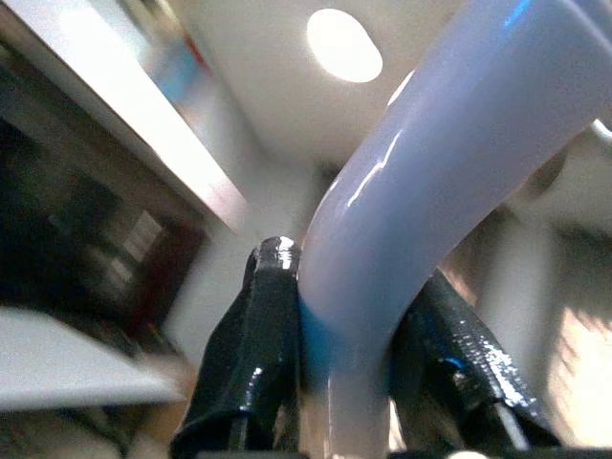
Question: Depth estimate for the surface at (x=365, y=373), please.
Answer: 2.8 inches

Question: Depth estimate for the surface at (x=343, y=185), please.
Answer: 2.6 inches

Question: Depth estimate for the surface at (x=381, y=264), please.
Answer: 2.4 inches

